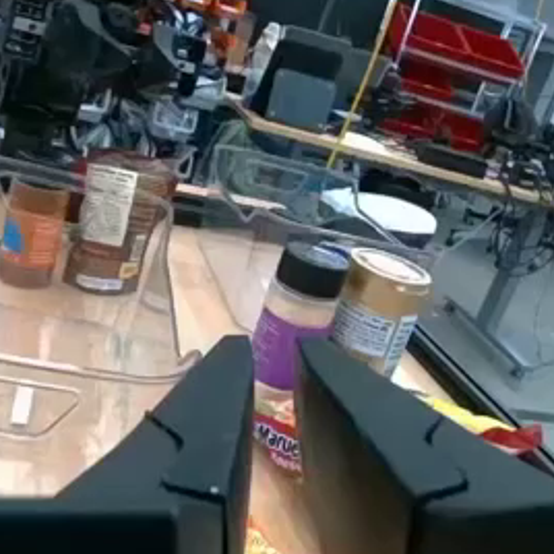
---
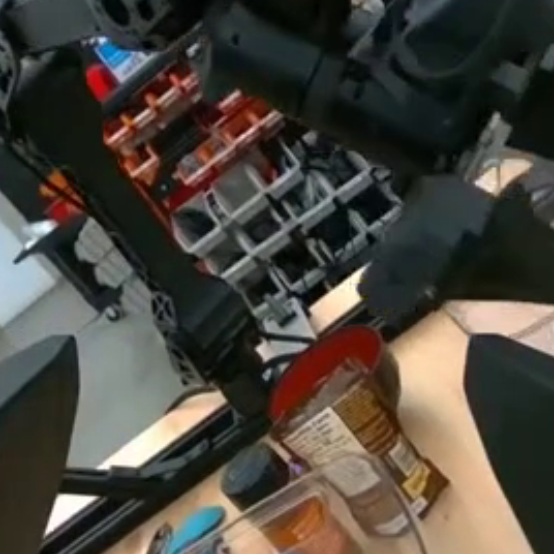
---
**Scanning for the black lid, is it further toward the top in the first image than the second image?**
yes

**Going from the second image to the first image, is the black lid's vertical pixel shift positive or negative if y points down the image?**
negative

